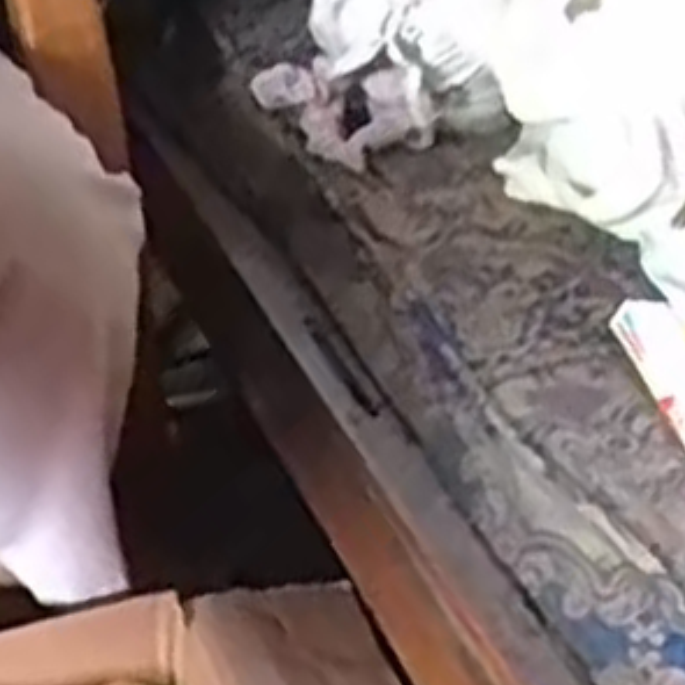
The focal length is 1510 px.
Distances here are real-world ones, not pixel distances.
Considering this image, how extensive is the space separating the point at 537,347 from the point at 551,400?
4.6cm

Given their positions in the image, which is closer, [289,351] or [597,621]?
[597,621]

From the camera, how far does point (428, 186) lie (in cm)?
97.6

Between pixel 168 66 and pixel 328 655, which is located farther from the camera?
pixel 168 66

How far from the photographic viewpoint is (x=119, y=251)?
2.731 ft

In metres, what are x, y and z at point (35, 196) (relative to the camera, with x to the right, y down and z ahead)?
(-0.156, -0.074, 0.783)

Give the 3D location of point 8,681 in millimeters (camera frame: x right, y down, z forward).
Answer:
(-213, 216, 955)

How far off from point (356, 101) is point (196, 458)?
1.065 ft

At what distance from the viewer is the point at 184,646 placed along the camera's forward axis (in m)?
0.966

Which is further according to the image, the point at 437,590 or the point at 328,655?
the point at 328,655

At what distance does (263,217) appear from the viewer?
1.010 m

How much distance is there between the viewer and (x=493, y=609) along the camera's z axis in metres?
0.781

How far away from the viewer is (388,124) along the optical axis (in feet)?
3.251

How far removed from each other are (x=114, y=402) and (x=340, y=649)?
231 millimetres

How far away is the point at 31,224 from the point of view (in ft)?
2.566

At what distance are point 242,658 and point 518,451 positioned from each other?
241mm

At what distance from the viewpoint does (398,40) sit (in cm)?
94.8

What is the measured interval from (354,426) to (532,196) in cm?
19.4

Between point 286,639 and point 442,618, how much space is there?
196 mm

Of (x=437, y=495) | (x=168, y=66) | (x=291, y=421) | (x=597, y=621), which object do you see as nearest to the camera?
(x=597, y=621)

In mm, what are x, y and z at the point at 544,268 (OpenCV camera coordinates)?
(122, -45, 921)

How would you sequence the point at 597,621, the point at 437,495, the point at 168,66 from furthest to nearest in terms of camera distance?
the point at 168,66
the point at 437,495
the point at 597,621

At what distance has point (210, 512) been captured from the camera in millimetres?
1178
